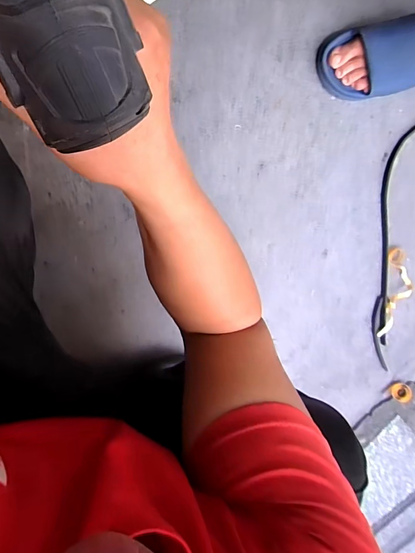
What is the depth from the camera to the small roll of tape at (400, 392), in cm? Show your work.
Edge pixels: (388, 392), (413, 392)
True size across the line of sight ≈ 5.7 cm
Size in pixels = 413 - 388 = 25 px
Focal length ≈ 360 px
Distance from the camera = focal length · true size / size in pixels = 360 · 5.7 / 25 = 82.1 cm
